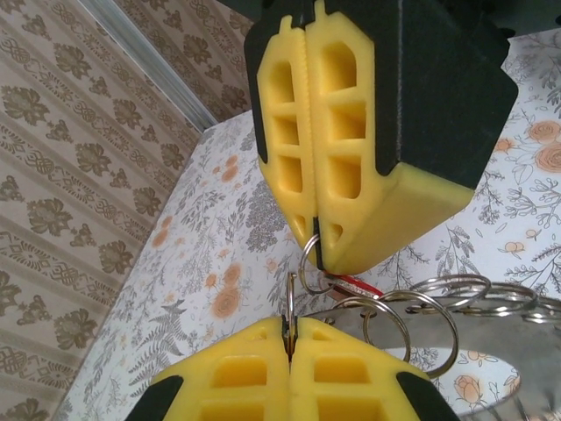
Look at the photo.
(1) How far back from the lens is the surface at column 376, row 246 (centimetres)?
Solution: About 8.8 cm.
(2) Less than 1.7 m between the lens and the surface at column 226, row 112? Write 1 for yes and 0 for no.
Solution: 1
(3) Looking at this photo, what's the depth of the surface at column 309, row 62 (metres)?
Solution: That's 0.079 m.
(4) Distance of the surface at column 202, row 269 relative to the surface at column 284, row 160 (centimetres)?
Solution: I'd say 45.1 cm.
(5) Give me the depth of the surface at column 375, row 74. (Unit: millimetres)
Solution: The depth is 65 mm.
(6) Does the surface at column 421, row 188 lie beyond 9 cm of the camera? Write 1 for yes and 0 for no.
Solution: 0
